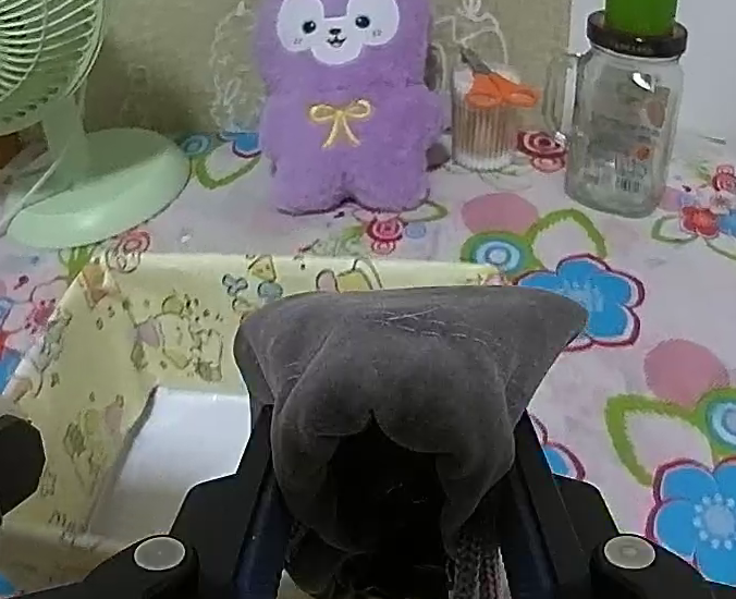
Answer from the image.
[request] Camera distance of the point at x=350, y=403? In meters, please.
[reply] The depth is 0.091 meters.
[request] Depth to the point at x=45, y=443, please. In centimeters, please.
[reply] It's about 25.9 centimeters away.
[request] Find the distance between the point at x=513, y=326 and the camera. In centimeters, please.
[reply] Around 11.3 centimeters.
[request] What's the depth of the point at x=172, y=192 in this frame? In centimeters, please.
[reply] Looks like 53.3 centimeters.
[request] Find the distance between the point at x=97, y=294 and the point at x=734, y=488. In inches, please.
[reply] I'd say 12.9 inches.
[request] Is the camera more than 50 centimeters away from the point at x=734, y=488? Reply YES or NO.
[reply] NO
